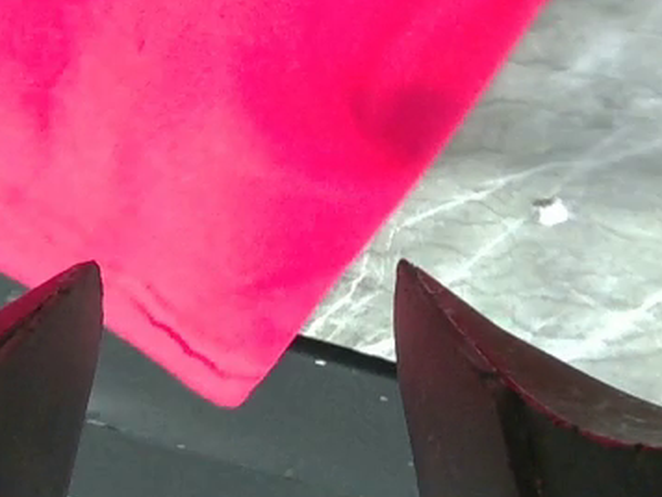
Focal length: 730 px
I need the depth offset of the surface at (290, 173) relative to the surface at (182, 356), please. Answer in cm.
-4.3

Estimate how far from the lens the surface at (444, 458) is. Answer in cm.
11.2

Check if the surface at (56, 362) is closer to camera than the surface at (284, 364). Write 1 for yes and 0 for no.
1

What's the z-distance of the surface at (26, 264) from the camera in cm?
23.6

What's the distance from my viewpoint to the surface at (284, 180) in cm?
20.9

